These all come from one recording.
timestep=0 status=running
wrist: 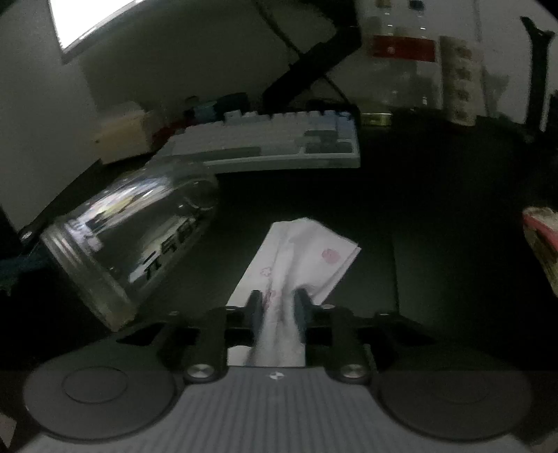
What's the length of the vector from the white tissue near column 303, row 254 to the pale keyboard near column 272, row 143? 184 millimeters.
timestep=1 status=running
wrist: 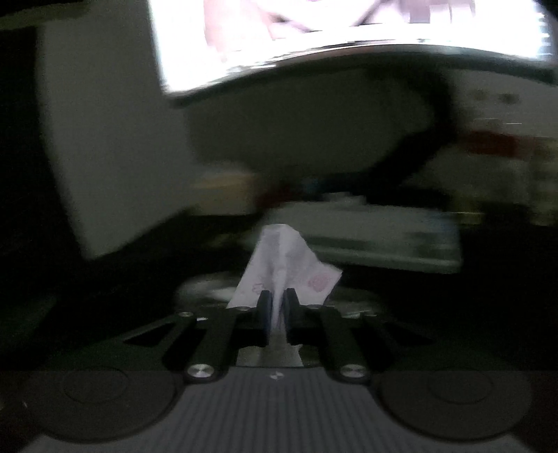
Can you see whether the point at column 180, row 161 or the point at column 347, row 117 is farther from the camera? The point at column 180, row 161.
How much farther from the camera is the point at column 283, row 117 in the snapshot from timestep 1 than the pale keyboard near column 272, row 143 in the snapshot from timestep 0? 267 millimeters.
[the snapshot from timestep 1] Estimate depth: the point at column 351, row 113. 508 millimeters.
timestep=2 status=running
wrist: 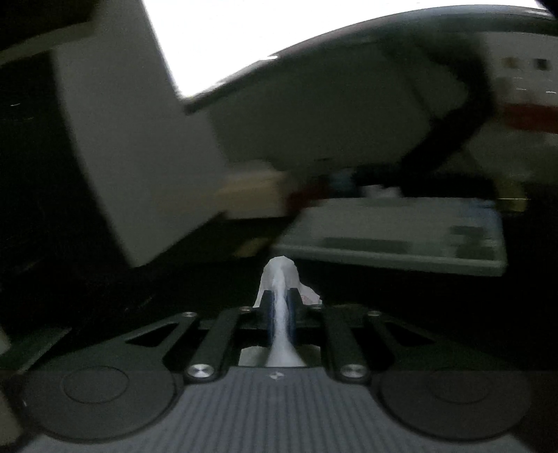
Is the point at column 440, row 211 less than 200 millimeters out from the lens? No.
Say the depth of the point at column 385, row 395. 45 millimeters.
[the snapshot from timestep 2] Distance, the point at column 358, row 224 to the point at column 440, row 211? 117 millimeters.
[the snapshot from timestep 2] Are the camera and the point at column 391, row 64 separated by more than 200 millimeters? Yes.
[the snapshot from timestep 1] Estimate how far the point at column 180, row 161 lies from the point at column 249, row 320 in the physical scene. 797 millimeters.
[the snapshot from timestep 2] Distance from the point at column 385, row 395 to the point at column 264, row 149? 665 millimeters.
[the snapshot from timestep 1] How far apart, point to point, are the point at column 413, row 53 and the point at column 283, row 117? 399 millimeters.
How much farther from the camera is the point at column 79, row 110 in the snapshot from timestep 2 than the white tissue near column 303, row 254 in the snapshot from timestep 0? 638 millimeters.
